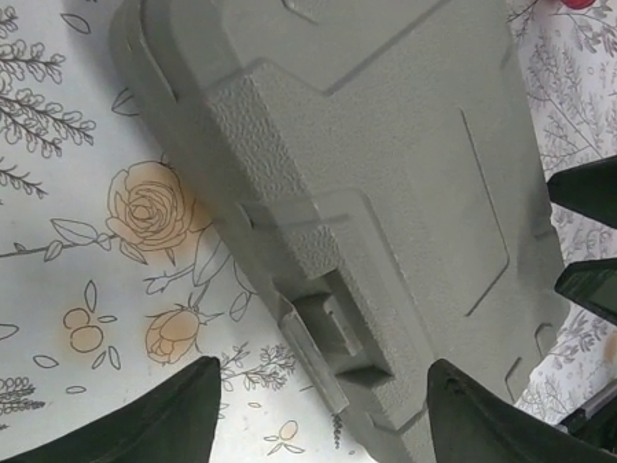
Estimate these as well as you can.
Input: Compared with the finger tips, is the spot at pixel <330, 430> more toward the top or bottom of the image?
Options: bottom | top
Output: bottom
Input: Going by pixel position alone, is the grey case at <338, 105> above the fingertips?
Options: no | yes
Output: yes
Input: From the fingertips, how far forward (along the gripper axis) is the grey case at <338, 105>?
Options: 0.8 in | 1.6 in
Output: 1.6 in
